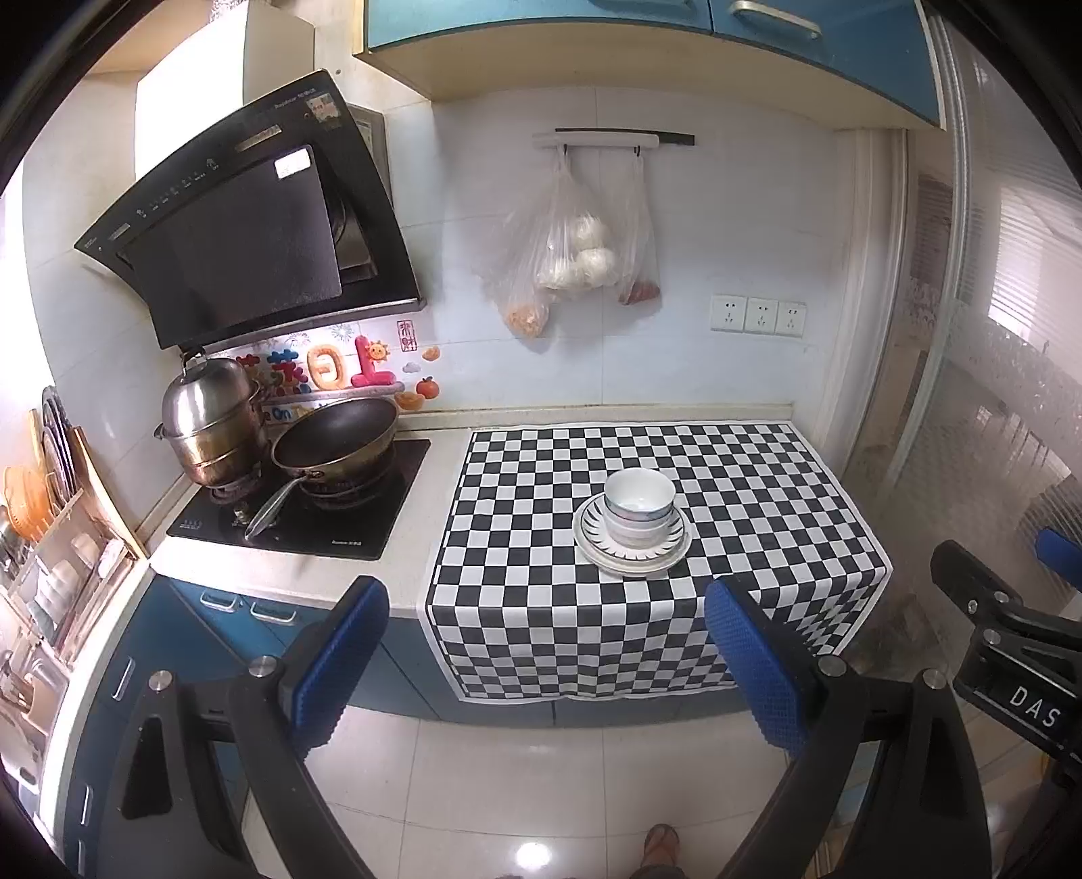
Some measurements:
If a lidar swept both from the same distance, which of the checkered cloth at (520, 618) or the white bowl at (636, 492) would it hit with fewer beams?
1) the checkered cloth 2) the white bowl
2
If an opening were sized for the white bowl at (636, 492) but the checkered cloth at (520, 618) needed to pass through, would it be too wide or too narrow?
1) too wide 2) too narrow
2
